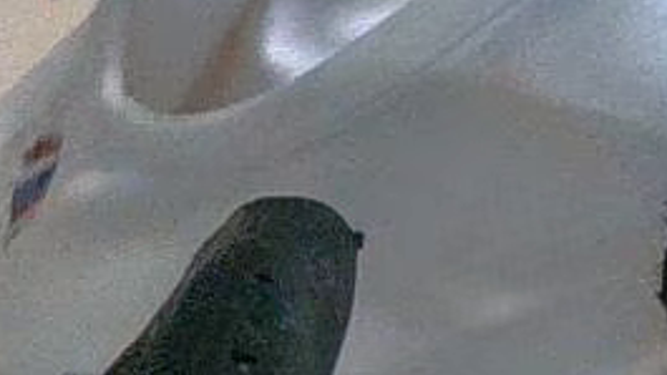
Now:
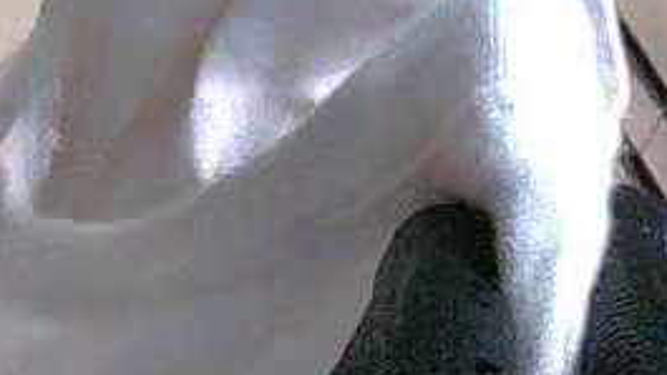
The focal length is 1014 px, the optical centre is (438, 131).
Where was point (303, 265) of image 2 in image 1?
moved
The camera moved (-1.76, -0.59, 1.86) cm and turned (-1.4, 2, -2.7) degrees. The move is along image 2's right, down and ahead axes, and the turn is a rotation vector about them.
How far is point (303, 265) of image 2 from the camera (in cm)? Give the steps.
Same point in image 1: it moved, so can't triangulate
Estimated depth ≈ 11.7 cm
